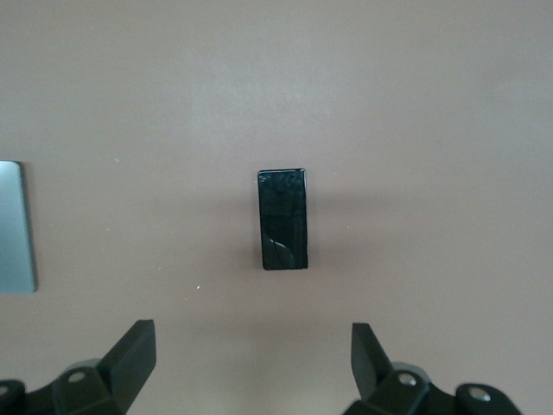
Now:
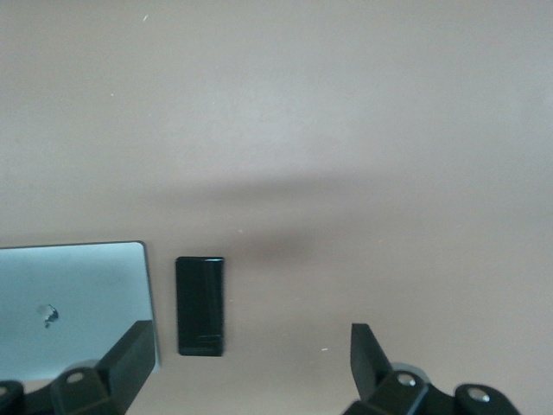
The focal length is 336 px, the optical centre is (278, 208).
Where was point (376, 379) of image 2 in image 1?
on the gripper
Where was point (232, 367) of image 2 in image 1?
[107, 297]
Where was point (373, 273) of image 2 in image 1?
[245, 215]
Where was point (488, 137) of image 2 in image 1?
[363, 86]
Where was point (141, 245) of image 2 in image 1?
[17, 167]
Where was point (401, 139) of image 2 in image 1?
[275, 81]
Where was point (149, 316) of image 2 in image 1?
[25, 238]
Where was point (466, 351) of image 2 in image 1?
[337, 302]
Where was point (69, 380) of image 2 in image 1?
on the gripper
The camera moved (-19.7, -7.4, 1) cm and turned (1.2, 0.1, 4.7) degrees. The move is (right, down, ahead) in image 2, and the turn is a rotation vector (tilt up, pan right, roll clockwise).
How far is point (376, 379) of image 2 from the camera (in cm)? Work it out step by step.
In image 1: it moves with the camera, so can't triangulate
Estimated depth ≈ 11.4 cm
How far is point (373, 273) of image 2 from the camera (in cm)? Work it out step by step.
In image 1: (245, 215)
Lens distortion: small
Corrected for the turn = (245, 215) rotated by (-1.2, -0.1, -4.7) degrees = (245, 225)
Disparity in x = 245 - 373 = -128 px
Pixels from centre = 245 - 278 = -33 px
Depth = (focal length · move right - pixels from centre · move ahead) / disparity = (336 · (-19.7) - (-33) · 1) / (-128) = (-6619.2 - (-33)) / (-128) = -6586.2 / (-128) = 51.5 cm
